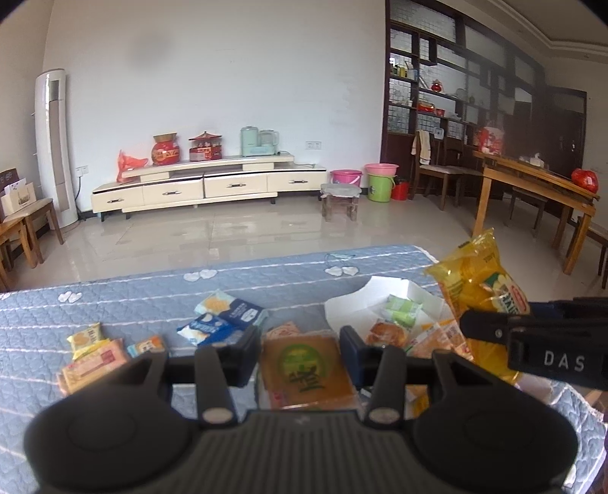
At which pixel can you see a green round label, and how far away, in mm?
(307, 368), 120 mm

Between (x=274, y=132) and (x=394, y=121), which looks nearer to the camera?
(x=274, y=132)

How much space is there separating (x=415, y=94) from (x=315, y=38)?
1.337 m

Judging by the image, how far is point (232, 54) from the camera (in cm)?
208.4

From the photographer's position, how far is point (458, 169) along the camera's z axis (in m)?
2.787

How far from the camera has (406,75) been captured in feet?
8.419

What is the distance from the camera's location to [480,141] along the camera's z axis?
6.378 ft

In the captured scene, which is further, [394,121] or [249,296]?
[394,121]

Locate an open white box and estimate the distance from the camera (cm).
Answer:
(418, 292), 45.0 cm

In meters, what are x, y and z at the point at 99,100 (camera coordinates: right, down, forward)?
(-2.003, -1.623, 1.876)

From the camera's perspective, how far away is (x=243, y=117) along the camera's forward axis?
2.403 m

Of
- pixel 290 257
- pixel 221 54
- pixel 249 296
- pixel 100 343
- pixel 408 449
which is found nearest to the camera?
pixel 408 449

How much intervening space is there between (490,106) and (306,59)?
9.289ft

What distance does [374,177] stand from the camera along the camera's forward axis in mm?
2745

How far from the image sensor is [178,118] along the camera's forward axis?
7.331 feet

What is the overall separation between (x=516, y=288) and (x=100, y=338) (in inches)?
19.30

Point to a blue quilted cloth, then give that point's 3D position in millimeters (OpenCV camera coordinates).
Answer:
(151,300), at (-273, 61, 456)

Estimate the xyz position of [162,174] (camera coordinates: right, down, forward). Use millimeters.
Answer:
(-1271, -823, 2241)

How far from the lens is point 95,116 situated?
193.8cm

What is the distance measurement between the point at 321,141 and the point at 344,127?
0.307m
